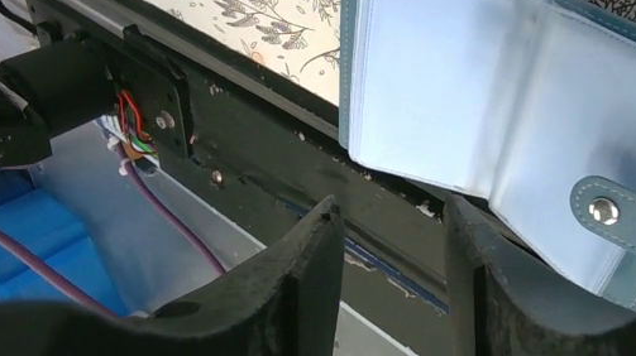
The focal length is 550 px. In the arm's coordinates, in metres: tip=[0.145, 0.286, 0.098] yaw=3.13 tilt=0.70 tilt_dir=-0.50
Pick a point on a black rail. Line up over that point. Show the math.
Black rail: pixel (234, 102)
Where the gripper would land: (527, 91)
Gap right in the image ~ -0.194 m
Gap up in the image ~ -0.069 m
Image right, in the arm's axes = (cos(yaw), sin(yaw)) = (cos(3.13), sin(3.13)) = (-1.000, 0.012)
Image up, in the arm's axes = (-sin(yaw), cos(yaw)) = (-0.012, -1.000)
Move = gap right * image right + gap up * image up = -0.194 * (-1.000, 0.012) + (-0.069) * (-0.012, -1.000) = (0.195, 0.067) m
New position = tip + move = (0.145, 0.286) + (0.195, 0.067) = (0.340, 0.353) m
Length of the move = sqrt(0.195**2 + 0.067**2) = 0.206 m
Lined up to begin with (within 0.02 m)? 0.206 >= 0.02, so no
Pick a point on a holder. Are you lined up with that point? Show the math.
Holder: pixel (525, 115)
Where the gripper would land: (527, 91)
Gap right in the image ~ 0.000 m
Gap up in the image ~ -0.010 m
Image right, in the arm's axes = (cos(yaw), sin(yaw)) = (cos(3.13), sin(3.13)) = (-1.000, 0.012)
Image up, in the arm's axes = (-sin(yaw), cos(yaw)) = (-0.012, -1.000)
Move = gap right * image right + gap up * image up = 0.000 * (-1.000, 0.012) + (-0.010) * (-0.012, -1.000) = (0.000, 0.010) m
New position = tip + move = (0.145, 0.286) + (0.000, 0.010) = (0.145, 0.296) m
Length of the move = sqrt(0.000**2 + 0.010**2) = 0.010 m
Lined up (within 0.02 m)? 0.010 < 0.02, so yes
